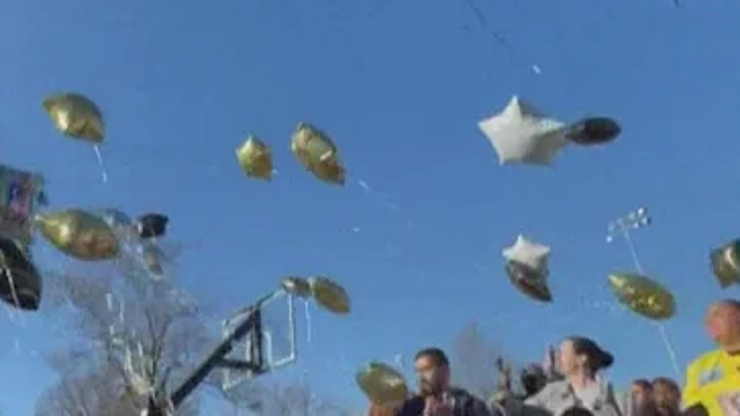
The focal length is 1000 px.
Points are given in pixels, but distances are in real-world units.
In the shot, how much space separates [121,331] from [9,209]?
6999 millimetres

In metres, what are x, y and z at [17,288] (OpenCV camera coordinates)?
(-1.85, 0.42, 5.13)

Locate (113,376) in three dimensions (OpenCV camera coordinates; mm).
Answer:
(-5608, 3676, 21534)

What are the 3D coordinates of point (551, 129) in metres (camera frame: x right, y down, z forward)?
(1.15, -0.50, 6.58)

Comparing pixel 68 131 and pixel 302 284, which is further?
pixel 302 284

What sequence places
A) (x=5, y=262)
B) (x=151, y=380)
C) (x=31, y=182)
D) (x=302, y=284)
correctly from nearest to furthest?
(x=5, y=262) < (x=31, y=182) < (x=302, y=284) < (x=151, y=380)

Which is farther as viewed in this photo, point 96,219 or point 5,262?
point 96,219

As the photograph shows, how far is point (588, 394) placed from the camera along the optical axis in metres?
5.18

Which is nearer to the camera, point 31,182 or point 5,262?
point 5,262

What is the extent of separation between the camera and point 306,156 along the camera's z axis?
7132 millimetres

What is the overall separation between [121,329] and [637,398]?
26.4ft

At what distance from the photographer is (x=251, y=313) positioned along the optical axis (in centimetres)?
1159

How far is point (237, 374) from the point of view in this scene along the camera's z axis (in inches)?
529

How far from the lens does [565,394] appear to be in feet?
17.3

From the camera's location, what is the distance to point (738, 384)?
4.42 meters

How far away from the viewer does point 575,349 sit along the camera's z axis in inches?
205

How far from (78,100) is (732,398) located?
14.9 ft

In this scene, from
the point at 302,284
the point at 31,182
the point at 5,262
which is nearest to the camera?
the point at 5,262

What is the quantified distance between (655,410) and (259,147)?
126 inches

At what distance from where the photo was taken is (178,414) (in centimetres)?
1042

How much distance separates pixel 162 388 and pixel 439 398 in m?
6.52

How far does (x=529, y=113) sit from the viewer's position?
6.76m

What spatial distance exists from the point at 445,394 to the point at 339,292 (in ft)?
10.9
